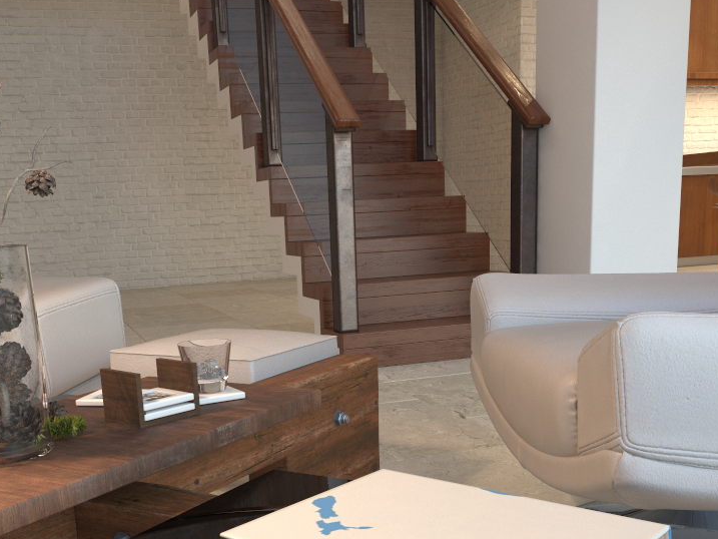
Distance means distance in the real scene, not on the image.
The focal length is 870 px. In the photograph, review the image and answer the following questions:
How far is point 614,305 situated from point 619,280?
10cm

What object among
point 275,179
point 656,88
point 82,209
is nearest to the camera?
point 656,88

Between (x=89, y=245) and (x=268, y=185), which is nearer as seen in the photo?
(x=268, y=185)

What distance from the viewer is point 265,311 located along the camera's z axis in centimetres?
629

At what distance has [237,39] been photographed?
5.29 metres

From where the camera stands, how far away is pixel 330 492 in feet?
2.94

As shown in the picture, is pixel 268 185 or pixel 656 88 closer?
pixel 656 88

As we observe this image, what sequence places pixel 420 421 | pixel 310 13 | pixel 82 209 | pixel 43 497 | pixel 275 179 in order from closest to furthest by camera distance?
pixel 43 497, pixel 420 421, pixel 275 179, pixel 310 13, pixel 82 209

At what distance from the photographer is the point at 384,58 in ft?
18.3

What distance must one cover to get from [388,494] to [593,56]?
321cm

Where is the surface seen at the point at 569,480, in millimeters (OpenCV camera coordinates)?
(337, 335, 1377)

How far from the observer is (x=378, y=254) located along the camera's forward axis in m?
4.37

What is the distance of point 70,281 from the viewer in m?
2.59

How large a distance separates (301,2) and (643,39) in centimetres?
299

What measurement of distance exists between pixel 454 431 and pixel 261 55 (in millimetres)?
2679

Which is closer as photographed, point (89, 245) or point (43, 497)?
point (43, 497)

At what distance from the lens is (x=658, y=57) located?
152 inches

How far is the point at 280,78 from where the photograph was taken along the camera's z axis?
4.55 meters

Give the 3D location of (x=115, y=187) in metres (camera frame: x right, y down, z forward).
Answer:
(-2.39, -0.79, 8.73)

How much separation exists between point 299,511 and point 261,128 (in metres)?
4.46

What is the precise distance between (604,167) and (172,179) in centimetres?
591

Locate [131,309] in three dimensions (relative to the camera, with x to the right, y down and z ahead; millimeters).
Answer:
(-1783, 306, 6819)

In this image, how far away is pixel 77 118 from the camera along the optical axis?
8585 mm
